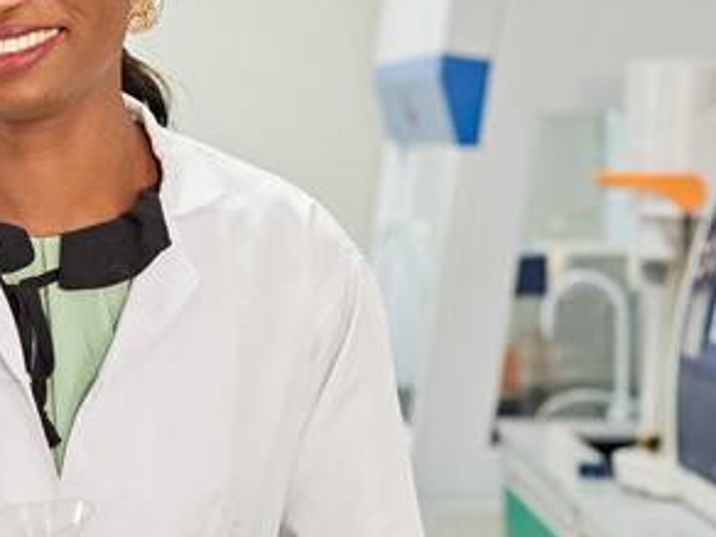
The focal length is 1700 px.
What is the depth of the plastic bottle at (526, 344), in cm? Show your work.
Edges: (539, 252), (518, 415)
Real size ≈ 34.6 cm
Apparent size = √((539 − 518)² + (415 − 252)²) = 164 px
Distance = focal length × real size / apparent size = 1700 × 34.6 / 164 = 358.7 cm
